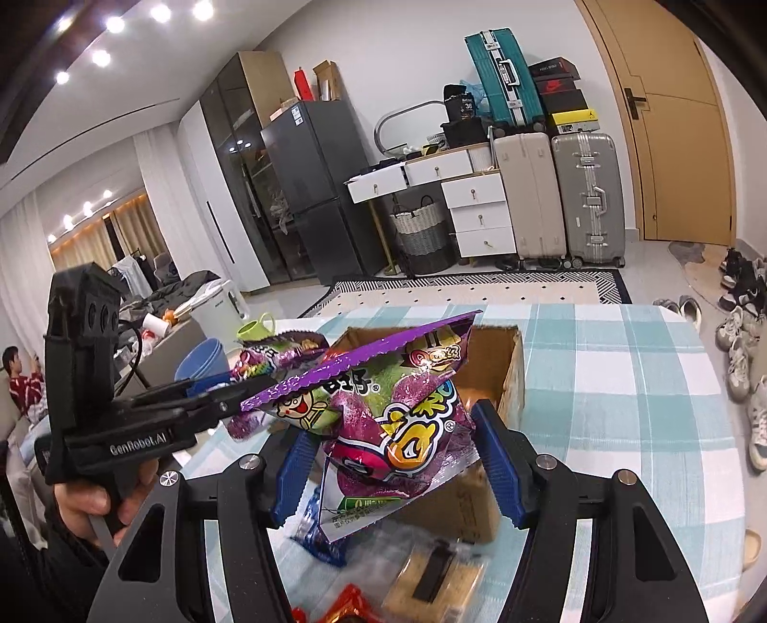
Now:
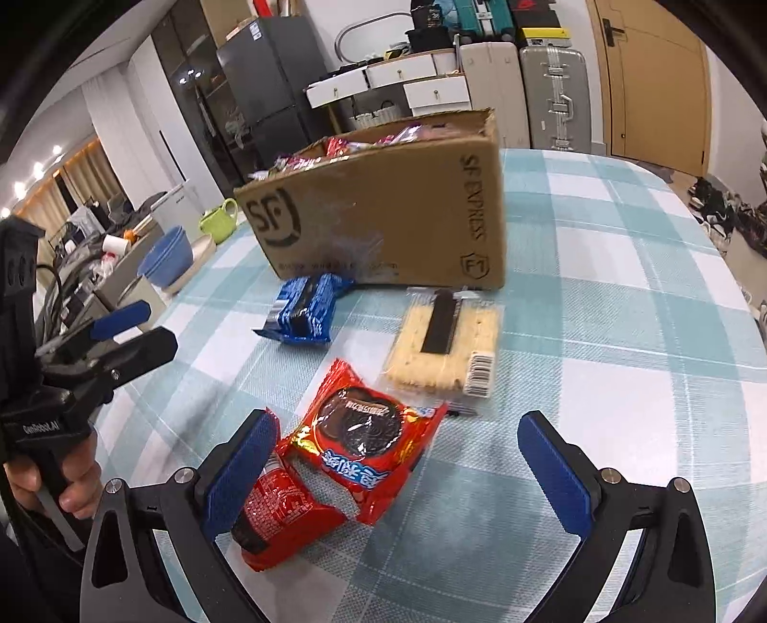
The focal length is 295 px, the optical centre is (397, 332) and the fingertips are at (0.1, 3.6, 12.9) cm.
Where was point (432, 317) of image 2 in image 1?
[426, 570]
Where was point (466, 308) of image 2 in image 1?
[455, 564]
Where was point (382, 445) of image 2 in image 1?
out of view
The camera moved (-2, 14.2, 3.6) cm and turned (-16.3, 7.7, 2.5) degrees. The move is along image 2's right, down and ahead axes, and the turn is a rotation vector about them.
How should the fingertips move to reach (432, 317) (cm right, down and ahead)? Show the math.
Match in image 1: (426, 570)
Lens distortion: too large to triangulate
Estimated depth ≈ 19.4 cm
Right of the camera = (x - centre x) · depth / focal length = (432 - 397) · 19.4 / 295 = 2.3 cm
Down from the camera = (y - centre y) · depth / focal length = (317 - 332) · 19.4 / 295 = -1.0 cm
Offset = (right, down, depth) - fingertips = (2.3, -1.0, 19.4) - (0.1, 3.6, 12.9) = (2.2, -4.6, 6.5) cm
Between the fingers? no
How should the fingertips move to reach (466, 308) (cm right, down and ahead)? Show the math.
Match in image 1: (455, 564)
Lens distortion: too large to triangulate
Estimated depth ≈ 19.3 cm
Right of the camera = (x - centre x) · depth / focal length = (466 - 397) · 19.3 / 295 = 4.5 cm
Down from the camera = (y - centre y) · depth / focal length = (308 - 332) · 19.3 / 295 = -1.6 cm
Offset = (right, down, depth) - fingertips = (4.5, -1.6, 19.3) - (0.1, 3.6, 12.9) = (4.4, -5.2, 6.4) cm
Between the fingers? no
